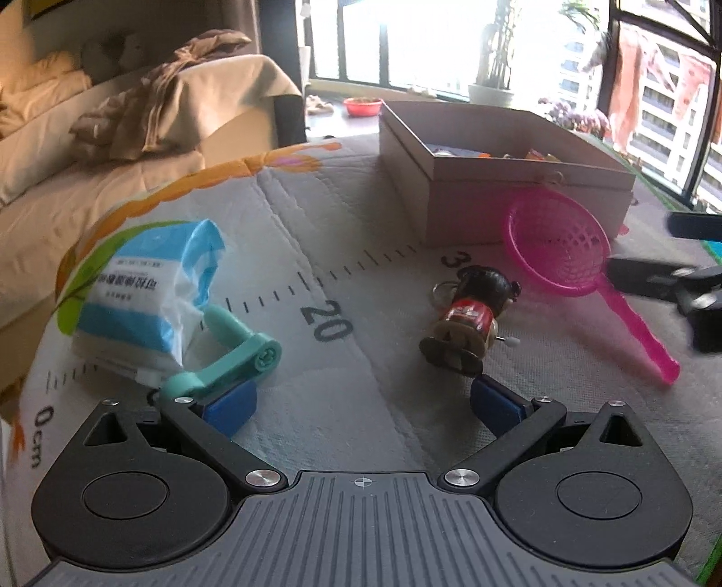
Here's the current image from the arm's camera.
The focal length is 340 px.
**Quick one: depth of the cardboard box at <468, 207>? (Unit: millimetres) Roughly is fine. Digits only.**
213

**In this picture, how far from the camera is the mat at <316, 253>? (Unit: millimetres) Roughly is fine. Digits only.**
234

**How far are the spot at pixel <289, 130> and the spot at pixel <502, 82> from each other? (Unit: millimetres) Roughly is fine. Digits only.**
1522

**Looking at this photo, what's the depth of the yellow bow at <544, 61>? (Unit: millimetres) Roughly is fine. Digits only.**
Not in this picture

